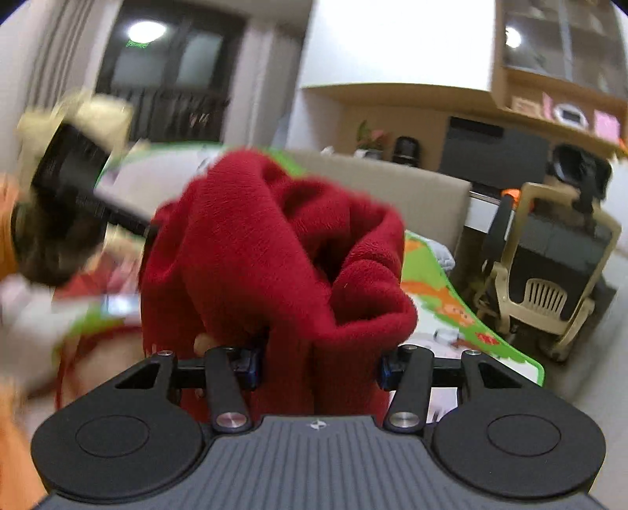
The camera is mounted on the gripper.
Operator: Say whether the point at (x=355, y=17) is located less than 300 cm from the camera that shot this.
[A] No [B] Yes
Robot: B
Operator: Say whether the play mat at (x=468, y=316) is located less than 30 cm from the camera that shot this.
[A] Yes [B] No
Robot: B
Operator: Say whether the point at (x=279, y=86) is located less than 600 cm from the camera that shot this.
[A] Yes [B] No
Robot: A
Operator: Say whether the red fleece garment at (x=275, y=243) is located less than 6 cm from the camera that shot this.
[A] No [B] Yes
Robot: A
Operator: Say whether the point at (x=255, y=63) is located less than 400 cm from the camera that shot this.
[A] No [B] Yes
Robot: B
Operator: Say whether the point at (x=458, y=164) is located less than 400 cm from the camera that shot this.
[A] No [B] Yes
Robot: B
